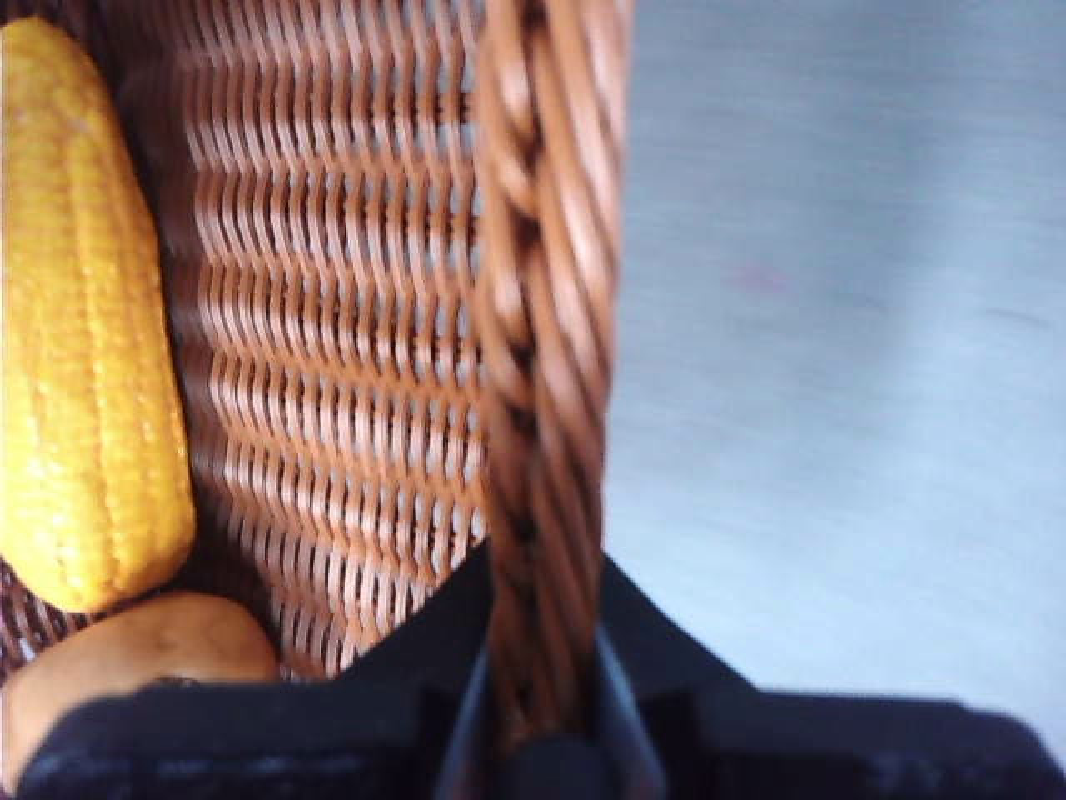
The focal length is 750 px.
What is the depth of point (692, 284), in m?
0.29
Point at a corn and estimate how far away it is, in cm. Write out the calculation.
Position in the image: (84, 315)
Edges: (98, 72), (98, 612)
Span in the image = 612 − 72 = 540 px
True span ≈ 13.1 cm
Depth = focal length × true span ÷ span in the image = 750 × 13.1 ÷ 540 = 18.2 cm
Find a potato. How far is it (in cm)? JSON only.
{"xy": [125, 665], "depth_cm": 17.2}
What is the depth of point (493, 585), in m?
0.10
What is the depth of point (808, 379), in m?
0.29
